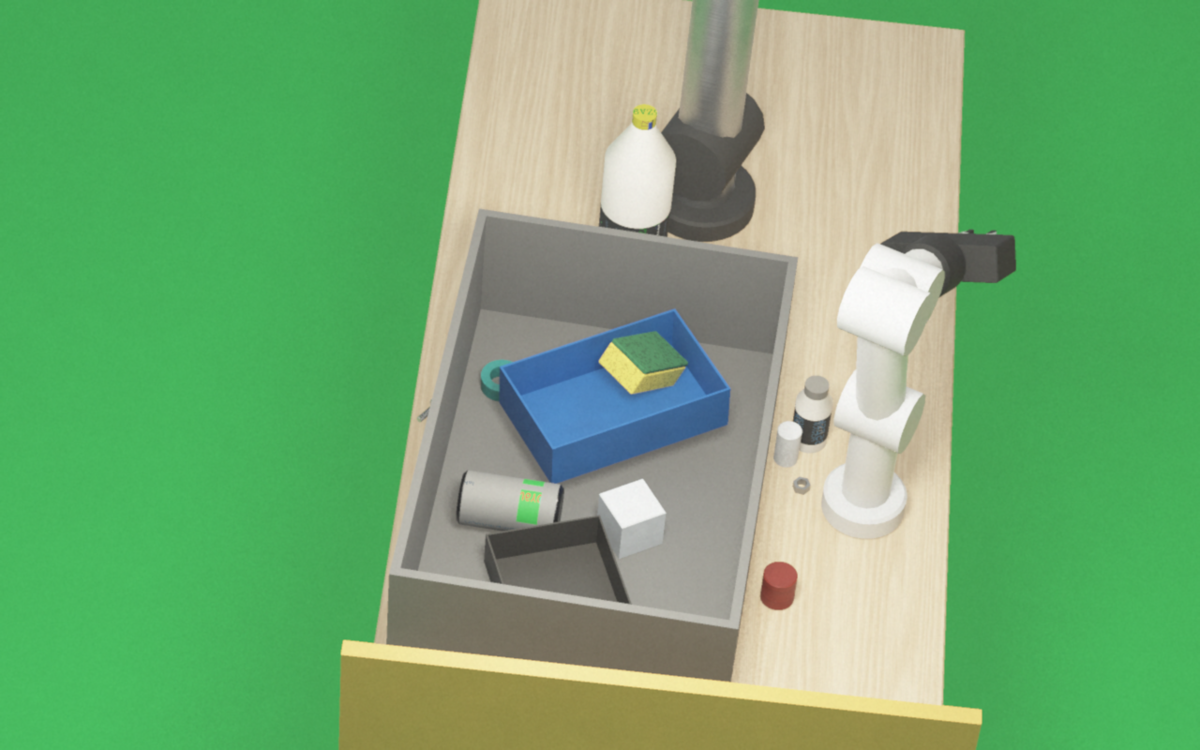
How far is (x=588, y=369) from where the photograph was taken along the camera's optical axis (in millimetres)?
4700

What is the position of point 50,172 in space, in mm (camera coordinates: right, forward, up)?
(-872, 6033, 320)

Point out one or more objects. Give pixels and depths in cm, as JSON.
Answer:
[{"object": "cube", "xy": [632, 518], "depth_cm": 453.0}, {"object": "cylinder", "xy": [787, 444], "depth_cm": 465.3}]

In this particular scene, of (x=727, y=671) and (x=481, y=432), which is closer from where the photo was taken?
(x=727, y=671)

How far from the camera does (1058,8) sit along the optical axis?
6456 millimetres

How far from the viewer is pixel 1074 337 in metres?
5.933

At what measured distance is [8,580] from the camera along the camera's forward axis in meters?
5.466

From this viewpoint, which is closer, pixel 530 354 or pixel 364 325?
pixel 530 354

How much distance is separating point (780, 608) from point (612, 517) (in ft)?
0.747

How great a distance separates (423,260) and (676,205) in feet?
3.573

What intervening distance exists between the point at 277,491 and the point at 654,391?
1085 millimetres

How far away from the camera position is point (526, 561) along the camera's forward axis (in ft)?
14.923

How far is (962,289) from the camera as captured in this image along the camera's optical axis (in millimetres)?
5989

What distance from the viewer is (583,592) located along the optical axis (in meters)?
4.522

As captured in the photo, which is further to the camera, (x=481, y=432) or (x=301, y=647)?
(x=301, y=647)

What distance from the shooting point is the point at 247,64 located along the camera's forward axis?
245.40 inches

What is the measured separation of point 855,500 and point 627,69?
33.07 inches

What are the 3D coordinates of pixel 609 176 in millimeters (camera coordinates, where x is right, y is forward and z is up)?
(12, 4694, 245)
